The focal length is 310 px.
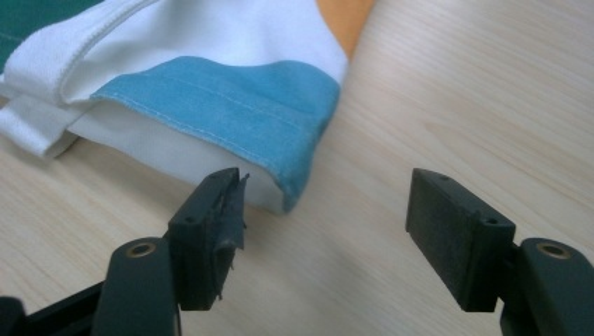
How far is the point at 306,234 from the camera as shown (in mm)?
138

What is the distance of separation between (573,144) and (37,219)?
0.300 metres

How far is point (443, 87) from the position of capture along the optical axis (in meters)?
0.208

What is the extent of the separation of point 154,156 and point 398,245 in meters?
0.120

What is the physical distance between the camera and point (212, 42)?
17.0 centimetres

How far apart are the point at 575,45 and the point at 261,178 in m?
0.316

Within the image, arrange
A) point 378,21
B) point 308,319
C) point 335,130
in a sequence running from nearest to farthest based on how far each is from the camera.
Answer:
point 308,319
point 335,130
point 378,21

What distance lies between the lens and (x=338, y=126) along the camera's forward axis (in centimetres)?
17.1

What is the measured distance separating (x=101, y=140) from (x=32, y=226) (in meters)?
0.043

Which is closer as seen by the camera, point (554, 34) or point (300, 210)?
point (300, 210)

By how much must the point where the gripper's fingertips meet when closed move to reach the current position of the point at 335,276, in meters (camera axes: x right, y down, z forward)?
(0.008, 0.040, 0.018)

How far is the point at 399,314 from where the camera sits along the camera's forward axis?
0.127 meters

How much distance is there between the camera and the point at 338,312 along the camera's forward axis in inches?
4.83

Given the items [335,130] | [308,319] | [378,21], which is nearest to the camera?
[308,319]

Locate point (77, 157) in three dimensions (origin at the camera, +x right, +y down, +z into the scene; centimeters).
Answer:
(-9.9, -0.5, 13.7)

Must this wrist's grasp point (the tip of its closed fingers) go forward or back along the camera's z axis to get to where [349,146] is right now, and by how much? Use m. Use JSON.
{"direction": "forward", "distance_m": 0.054}

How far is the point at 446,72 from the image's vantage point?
217 mm

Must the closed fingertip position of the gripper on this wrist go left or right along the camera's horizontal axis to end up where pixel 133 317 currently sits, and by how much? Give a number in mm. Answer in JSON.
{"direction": "left", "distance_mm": 34}

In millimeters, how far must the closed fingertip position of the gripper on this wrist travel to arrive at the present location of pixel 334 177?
44

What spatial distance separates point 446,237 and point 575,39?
314 mm

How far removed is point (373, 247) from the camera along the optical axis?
140 mm

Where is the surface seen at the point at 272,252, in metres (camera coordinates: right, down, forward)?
(-0.010, 0.037, 0.131)

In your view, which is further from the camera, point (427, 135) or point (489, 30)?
point (489, 30)

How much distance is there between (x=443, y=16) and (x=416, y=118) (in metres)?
0.126

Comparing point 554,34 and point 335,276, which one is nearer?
point 335,276

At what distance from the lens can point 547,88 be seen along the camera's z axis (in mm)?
227

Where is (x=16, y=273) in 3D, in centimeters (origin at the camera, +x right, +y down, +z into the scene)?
(-10.2, 3.9, 11.0)
